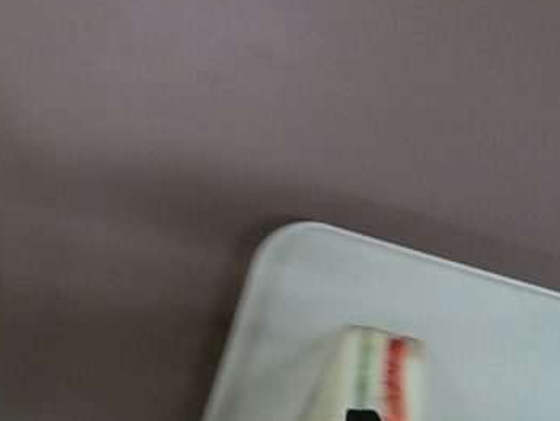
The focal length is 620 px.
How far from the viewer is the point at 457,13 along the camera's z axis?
373 millimetres

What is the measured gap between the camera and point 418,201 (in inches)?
15.40

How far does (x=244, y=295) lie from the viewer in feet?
1.272

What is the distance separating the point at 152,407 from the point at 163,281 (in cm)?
8.8

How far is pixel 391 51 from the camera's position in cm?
37.3

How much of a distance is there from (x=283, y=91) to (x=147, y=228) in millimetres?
117

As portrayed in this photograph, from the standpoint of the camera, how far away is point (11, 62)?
0.353m

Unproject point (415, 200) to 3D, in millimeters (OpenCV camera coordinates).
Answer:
(82, -6, 391)

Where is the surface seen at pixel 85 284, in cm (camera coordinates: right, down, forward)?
(-12.4, 4.7, 38.1)

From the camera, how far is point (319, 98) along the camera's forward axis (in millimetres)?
374

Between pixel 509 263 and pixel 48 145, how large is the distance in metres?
0.295

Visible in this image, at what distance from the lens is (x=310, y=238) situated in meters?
0.387

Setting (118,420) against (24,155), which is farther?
(118,420)

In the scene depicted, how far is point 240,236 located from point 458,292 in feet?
0.467

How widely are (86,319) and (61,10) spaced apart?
19.1cm

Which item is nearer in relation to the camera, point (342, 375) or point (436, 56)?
point (436, 56)

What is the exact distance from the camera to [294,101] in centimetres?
37.3

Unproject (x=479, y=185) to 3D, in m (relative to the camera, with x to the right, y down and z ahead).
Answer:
(0.121, -0.015, 0.393)

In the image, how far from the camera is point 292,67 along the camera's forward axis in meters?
0.370

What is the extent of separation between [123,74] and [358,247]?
0.583 ft
